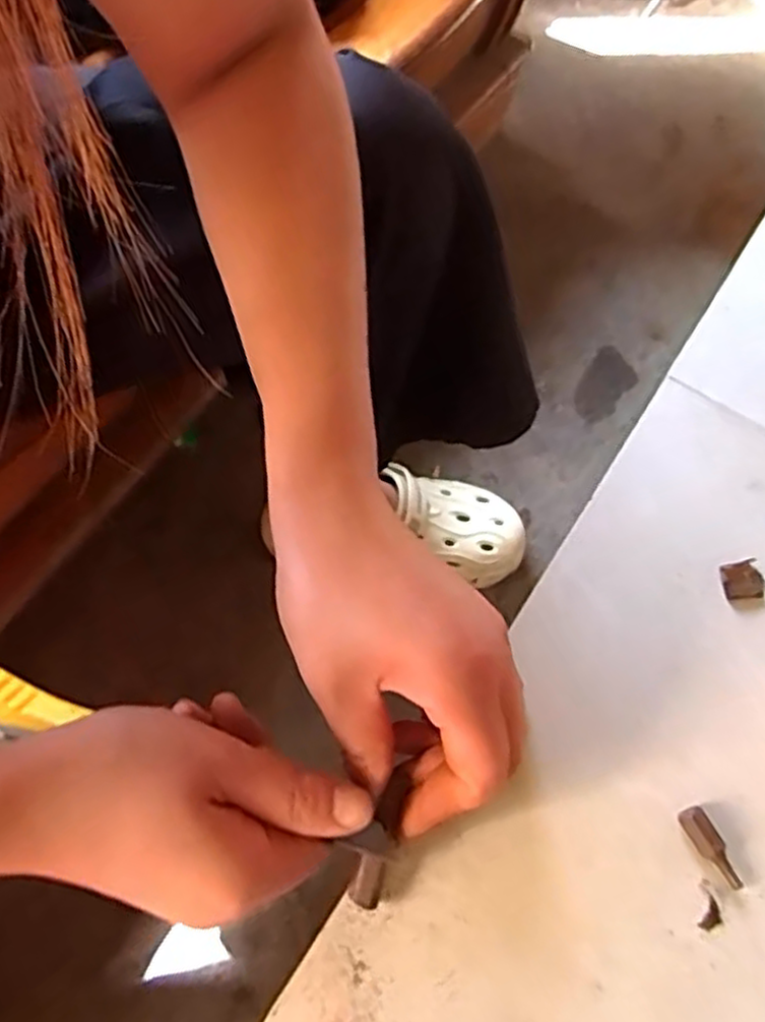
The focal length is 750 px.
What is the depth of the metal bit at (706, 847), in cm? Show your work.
Edges: (686, 808), (738, 889)
Physical size ~ 3.6 cm
Apparent size = sqrt((738 - 686)**2 + (889 - 808)**2) = 96 px
Distance from the camera = focal length * physical size / apparent size = 750 * 3.6 / 96 = 28.1 cm
